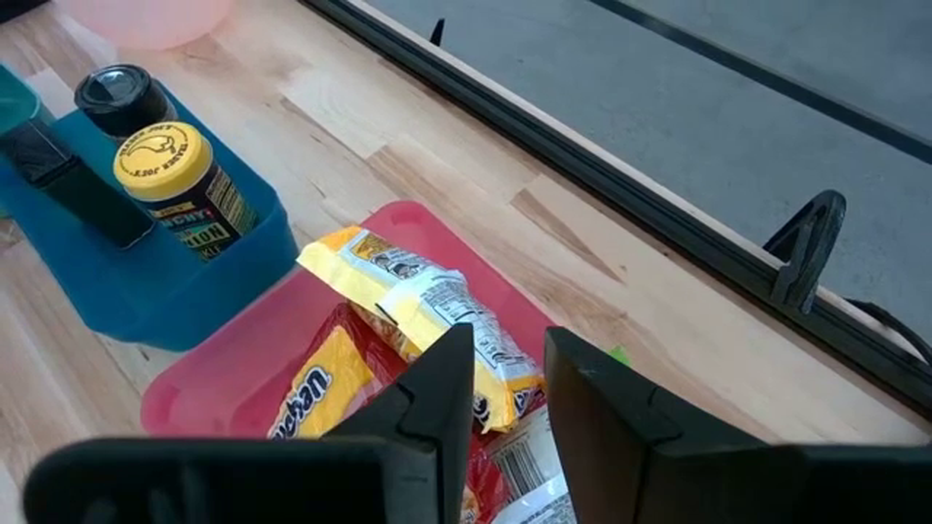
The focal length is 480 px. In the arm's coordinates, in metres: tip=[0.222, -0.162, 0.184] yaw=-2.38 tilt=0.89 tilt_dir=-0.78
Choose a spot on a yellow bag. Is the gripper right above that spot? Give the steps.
Yellow bag: pixel (415, 299)
Spot straight below the gripper: (501, 425)
Error right in the picture ≈ -0.034 m
Error up in the picture ≈ 0.049 m
Picture right, in the arm's axes = (cos(yaw), sin(yaw)) = (cos(-2.38), sin(-2.38)) = (-0.724, -0.690)
Picture up, in the arm's axes = (-sin(yaw), cos(yaw)) = (0.690, -0.724)
Move = error right × picture right + error up × picture up = -0.034 × (-0.724, -0.690) + 0.049 × (0.690, -0.724) = (0.058, -0.012) m
Target = tip + move = (0.222, -0.162) + (0.058, -0.012) = (0.280, -0.174) m
Length of the move = √(0.058² + (-0.012)²) = 0.059 m
Lined up (within 0.02 m)? 0.059 ≥ 0.02, so no
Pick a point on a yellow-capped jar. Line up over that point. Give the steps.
Yellow-capped jar: pixel (169, 173)
Spot straight below the gripper: (501, 425)
Error right in the picture ≈ -0.173 m
Error up in the picture ≈ 0.129 m
Picture right, in the arm's axes = (cos(yaw), sin(yaw)) = (cos(-2.38), sin(-2.38)) = (-0.724, -0.690)
Picture up, in the arm's axes = (-sin(yaw), cos(yaw)) = (0.690, -0.724)
Move = error right × picture right + error up × picture up = -0.173 × (-0.724, -0.690) + 0.129 × (0.690, -0.724) = (0.214, 0.026) m
Target = tip + move = (0.222, -0.162) + (0.214, 0.026) = (0.436, -0.136) m
Length of the move = √(0.214² + 0.026²) = 0.216 m
Lined up before the move (within 0.02 m)? 0.216 ≥ 0.02, so no
